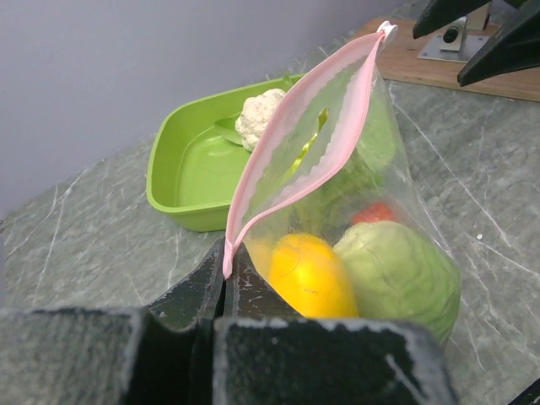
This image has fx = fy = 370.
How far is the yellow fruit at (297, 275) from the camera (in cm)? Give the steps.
Physical size ≈ 5.2 cm
Endpoints: (268, 275), (347, 275)
Size in the image = 347 - 268 = 79 px
Distance = focal length × physical size / size in the image = 370 × 5.2 / 79 = 24.4 cm
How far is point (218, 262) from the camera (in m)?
0.115
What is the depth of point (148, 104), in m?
0.746
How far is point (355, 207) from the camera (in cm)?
26.4
